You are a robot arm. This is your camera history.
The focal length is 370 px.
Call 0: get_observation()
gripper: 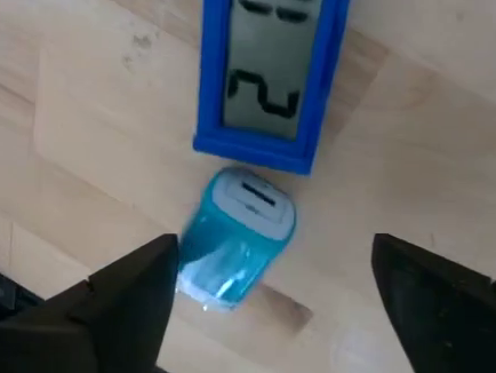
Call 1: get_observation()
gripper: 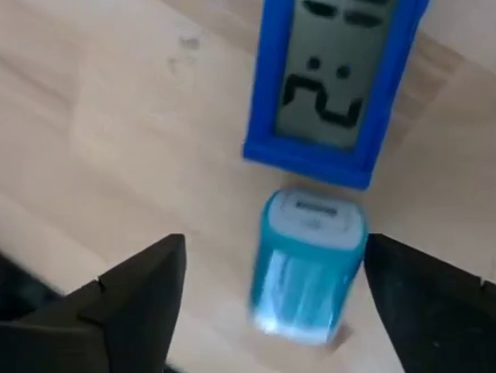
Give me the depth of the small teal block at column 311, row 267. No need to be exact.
The camera is separated from the small teal block at column 311, row 267 by 10 cm.

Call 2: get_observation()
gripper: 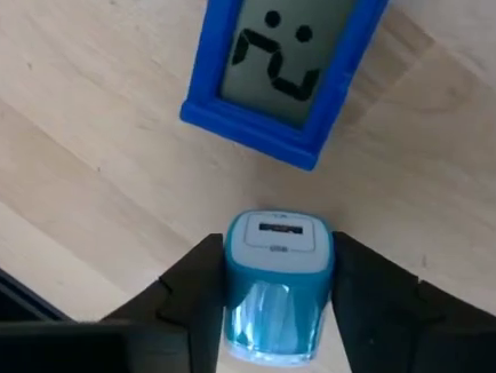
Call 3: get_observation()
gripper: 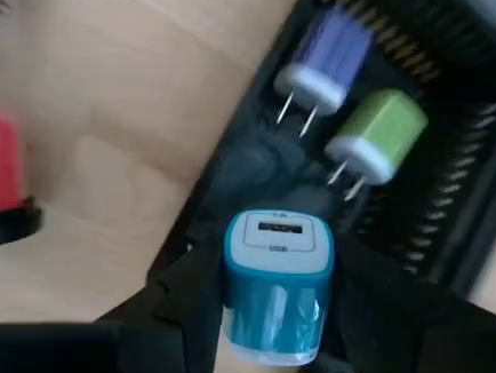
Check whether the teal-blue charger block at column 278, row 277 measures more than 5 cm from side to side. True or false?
False.

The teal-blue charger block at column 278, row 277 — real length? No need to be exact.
Tip to tip, the teal-blue charger block at column 278, row 277 measures about 4 cm.

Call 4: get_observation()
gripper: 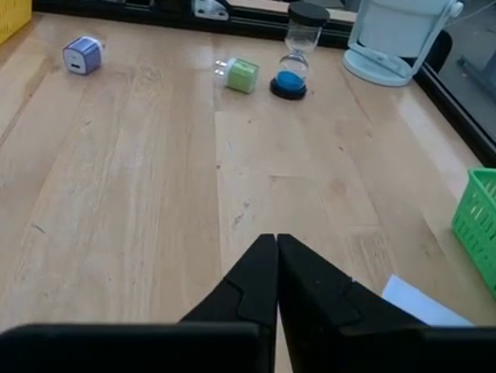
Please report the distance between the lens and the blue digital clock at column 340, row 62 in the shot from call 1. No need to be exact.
The distance from the camera to the blue digital clock at column 340, row 62 in the shot from call 1 is 9 cm.

